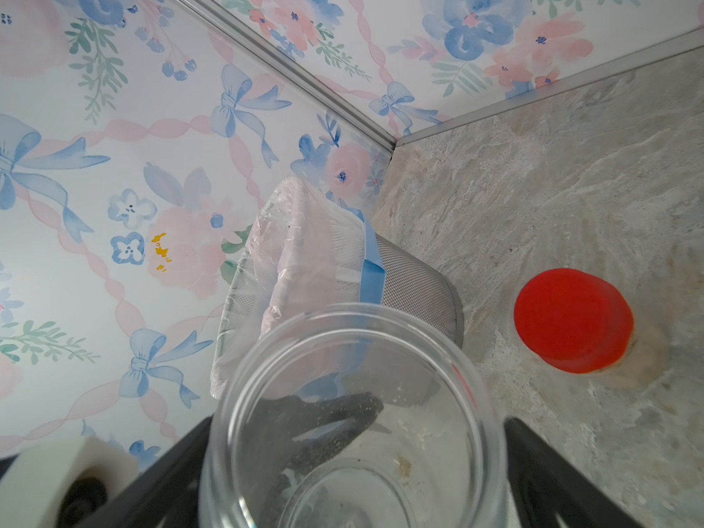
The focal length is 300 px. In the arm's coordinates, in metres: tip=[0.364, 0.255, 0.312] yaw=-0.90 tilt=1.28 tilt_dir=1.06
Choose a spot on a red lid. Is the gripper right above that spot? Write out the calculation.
Red lid: pixel (573, 320)
Going straight down, the gripper lands at: (654, 474)
Error right in the image ≈ 0.023 m (measured in the arm's xy plane; from this camera angle, the point appears left of the landing spot)
Error up in the image ≈ 0.080 m
Image right, in the arm's axes = (cos(yaw), sin(yaw)) = (cos(-0.90), sin(-0.90)) = (0.622, -0.783)
Image up, in the arm's axes = (-sin(yaw), cos(yaw)) = (0.783, 0.622)
Move = error right × image right + error up × image up = 0.023 × (0.622, -0.783) + 0.080 × (0.783, 0.622) = (0.077, 0.032) m
New position = tip + move = (0.364, 0.255) + (0.077, 0.032) = (0.441, 0.287) m
Distance to move = √(0.077² + 0.032²) = 0.083 m
Lined up (within 0.02 m)? 0.083 ≥ 0.02, so no
